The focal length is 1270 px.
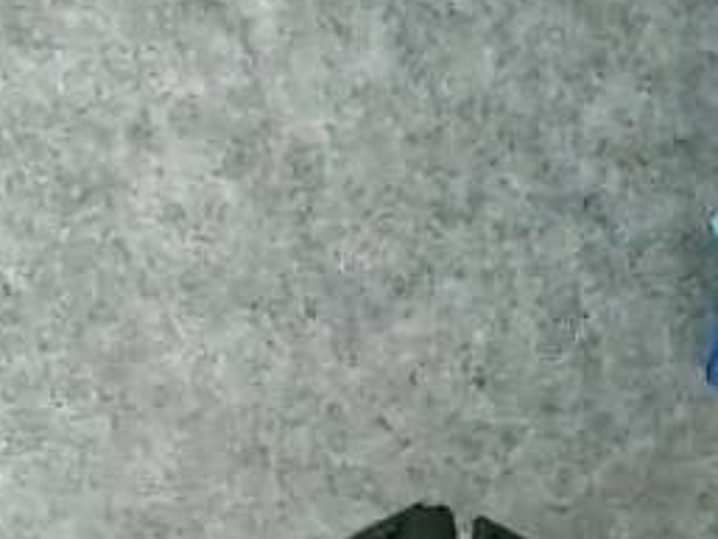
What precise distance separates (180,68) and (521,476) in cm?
9.5

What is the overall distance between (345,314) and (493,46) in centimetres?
5.4

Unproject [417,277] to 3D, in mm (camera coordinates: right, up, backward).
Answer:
(10, -1, -224)

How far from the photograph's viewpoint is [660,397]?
22.6 cm

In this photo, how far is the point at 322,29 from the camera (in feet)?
0.697

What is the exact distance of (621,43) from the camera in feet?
0.678

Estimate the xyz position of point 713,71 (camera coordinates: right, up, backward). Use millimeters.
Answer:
(58, 33, -206)

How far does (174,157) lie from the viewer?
22.3 centimetres

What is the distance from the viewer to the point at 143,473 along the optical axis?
0.798 ft

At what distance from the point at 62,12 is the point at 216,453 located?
0.082m

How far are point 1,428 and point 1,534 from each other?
0.023 m

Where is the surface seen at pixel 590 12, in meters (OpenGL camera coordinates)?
(0.038, 0.042, -0.206)

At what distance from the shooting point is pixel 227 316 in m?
0.231

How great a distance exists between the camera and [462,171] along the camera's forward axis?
217 mm

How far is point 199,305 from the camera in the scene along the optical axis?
9.09 inches

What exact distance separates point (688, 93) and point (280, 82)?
6.8cm

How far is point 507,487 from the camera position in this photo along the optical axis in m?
0.235

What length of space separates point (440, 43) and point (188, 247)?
57 mm
